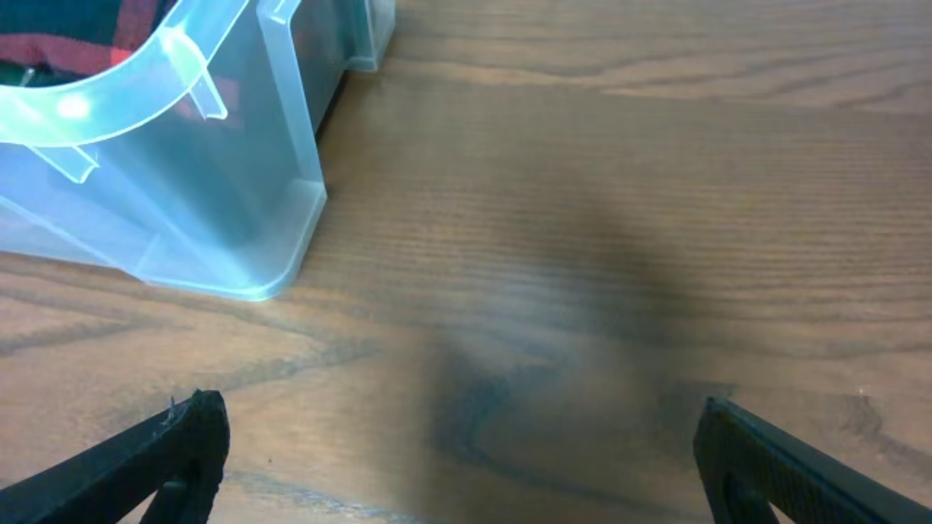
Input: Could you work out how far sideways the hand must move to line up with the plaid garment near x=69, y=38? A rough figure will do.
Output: 16 cm to the left.
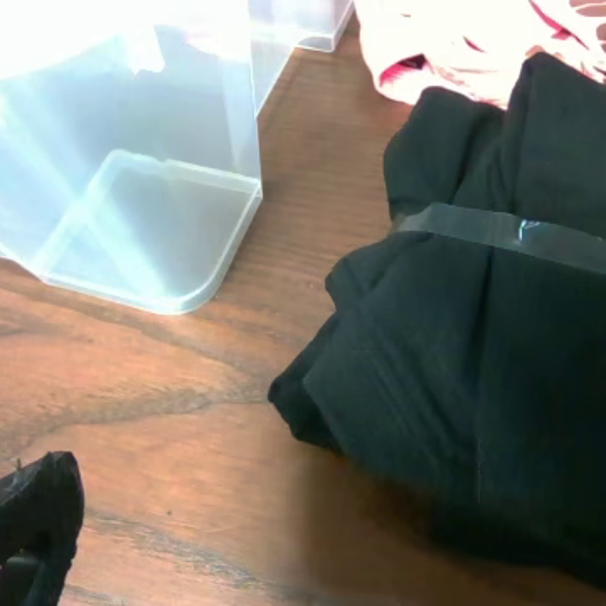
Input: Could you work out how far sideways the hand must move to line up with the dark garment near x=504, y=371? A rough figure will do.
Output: 4 cm to the right.
